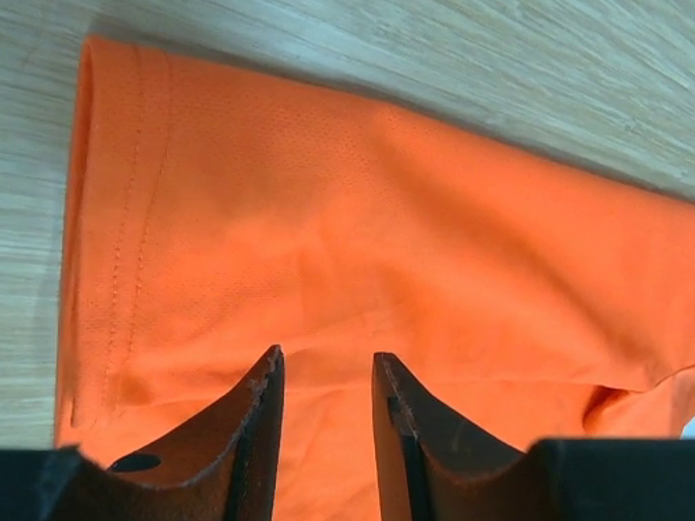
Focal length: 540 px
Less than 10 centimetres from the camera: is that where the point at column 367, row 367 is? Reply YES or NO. NO.
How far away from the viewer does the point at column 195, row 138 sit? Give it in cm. Approx. 14.4 centimetres.
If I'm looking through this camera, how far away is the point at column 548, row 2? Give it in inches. Approx. 7.2 inches.
